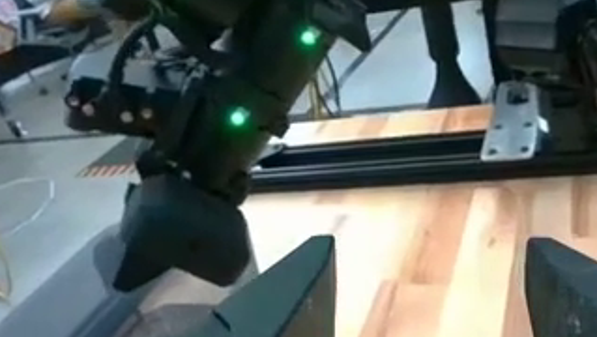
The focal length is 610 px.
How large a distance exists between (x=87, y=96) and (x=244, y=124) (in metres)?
0.079

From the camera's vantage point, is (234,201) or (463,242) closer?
(234,201)

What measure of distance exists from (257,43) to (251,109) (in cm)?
3.5

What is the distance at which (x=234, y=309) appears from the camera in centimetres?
7.7

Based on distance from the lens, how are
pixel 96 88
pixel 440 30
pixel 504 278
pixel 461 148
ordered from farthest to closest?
1. pixel 440 30
2. pixel 461 148
3. pixel 504 278
4. pixel 96 88

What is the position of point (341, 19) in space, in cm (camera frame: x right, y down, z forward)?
(2.5, -8.4, 33.9)

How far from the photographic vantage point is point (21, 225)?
9.815ft

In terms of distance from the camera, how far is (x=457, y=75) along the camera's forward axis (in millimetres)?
2662

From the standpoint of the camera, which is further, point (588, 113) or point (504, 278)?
point (588, 113)

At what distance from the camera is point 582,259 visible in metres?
0.090

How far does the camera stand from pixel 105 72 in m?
0.321

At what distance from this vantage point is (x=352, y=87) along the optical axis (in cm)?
341.5

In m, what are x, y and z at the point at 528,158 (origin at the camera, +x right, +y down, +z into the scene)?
(0.211, -0.009, 0.533)

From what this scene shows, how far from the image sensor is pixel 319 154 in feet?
2.235

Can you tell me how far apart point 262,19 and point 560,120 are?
322 millimetres

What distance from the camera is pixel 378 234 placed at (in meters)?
0.533

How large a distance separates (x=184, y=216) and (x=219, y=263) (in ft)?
0.097

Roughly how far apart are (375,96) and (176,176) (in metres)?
2.912

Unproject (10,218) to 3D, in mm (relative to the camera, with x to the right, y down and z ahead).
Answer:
(-1367, 236, 3104)

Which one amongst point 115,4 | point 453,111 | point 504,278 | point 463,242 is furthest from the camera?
point 453,111

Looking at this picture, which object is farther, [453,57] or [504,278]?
[453,57]

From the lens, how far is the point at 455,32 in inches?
102.07

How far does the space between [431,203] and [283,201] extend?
0.528ft
